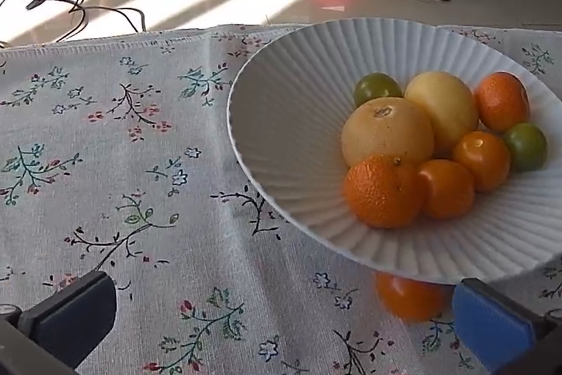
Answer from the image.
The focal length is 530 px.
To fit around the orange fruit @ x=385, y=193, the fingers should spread 1.6 inches.
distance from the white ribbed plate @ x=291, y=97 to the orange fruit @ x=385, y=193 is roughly 4.0 inches
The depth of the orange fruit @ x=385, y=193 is 9.2 inches.
